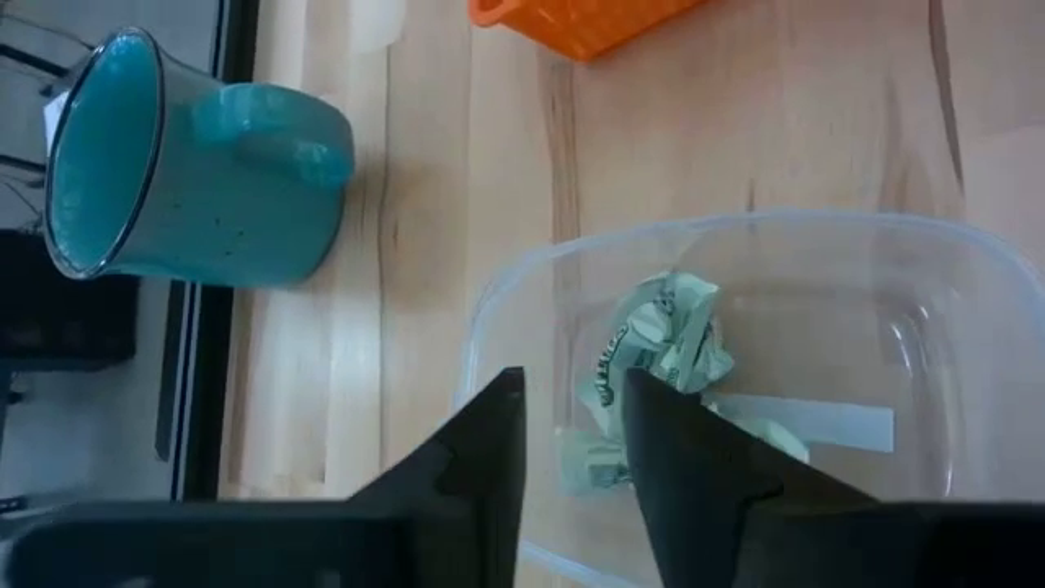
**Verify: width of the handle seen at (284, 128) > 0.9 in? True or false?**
true

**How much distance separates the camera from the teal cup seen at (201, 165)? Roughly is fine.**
9 in.

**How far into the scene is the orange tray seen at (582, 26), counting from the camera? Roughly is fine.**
7 in, roughly.

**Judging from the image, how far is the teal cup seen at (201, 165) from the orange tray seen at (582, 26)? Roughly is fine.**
About 6 in apart.

